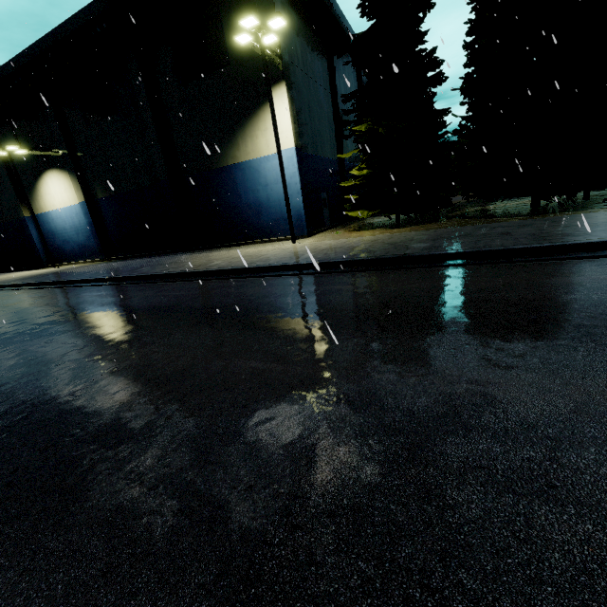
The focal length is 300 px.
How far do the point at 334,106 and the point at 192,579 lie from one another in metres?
29.4

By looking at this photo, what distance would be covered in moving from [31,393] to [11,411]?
1.48ft

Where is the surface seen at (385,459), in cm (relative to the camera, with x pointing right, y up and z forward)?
(65, -123, 239)

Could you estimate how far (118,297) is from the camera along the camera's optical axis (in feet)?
34.5

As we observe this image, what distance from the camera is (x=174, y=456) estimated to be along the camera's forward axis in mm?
2781

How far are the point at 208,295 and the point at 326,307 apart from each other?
415 centimetres

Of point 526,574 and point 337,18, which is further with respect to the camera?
point 337,18

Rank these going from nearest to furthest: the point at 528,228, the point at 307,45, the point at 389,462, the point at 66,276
the point at 389,462
the point at 528,228
the point at 66,276
the point at 307,45

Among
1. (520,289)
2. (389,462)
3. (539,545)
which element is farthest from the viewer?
(520,289)

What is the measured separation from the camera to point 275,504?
2.18 metres

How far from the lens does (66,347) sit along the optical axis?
621 cm

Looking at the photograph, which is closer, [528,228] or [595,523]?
[595,523]

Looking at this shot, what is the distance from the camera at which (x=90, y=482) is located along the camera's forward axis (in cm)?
264

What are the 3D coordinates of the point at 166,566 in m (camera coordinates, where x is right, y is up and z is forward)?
(-0.85, -1.64, 1.89)

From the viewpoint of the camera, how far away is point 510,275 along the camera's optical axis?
246 inches

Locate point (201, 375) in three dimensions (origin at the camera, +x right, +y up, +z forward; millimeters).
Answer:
(-1411, -991, 4199)

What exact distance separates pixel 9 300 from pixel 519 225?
21.2 meters

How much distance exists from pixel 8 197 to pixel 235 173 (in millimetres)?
28173

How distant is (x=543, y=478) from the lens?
6.73ft

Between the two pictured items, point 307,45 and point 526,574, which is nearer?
point 526,574

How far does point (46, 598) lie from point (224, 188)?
21601mm

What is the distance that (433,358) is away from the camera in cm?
370

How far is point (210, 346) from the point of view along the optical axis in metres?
5.11
